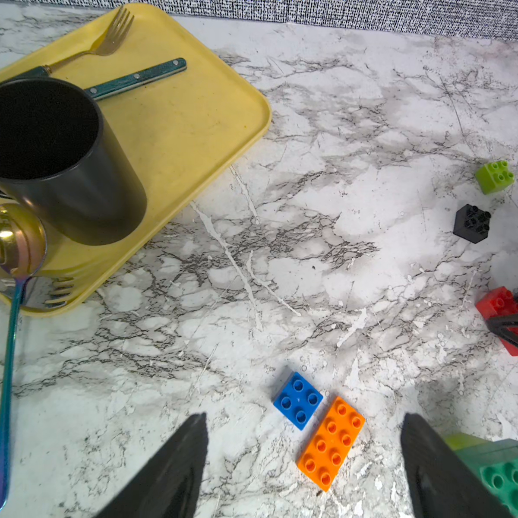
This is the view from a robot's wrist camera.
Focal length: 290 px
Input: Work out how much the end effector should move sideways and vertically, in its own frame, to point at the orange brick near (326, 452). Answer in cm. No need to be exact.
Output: Right by 2 centimetres; down by 15 centimetres.
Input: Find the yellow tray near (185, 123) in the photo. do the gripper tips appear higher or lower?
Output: Lower.
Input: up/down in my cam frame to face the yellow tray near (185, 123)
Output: Up.
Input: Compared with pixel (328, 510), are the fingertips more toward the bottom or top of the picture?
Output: Top.
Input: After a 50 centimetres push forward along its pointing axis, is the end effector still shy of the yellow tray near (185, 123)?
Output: No.
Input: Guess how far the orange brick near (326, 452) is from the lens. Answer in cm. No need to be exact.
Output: 24 centimetres.
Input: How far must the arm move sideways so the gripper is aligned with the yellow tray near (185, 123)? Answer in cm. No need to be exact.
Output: Left by 12 centimetres.
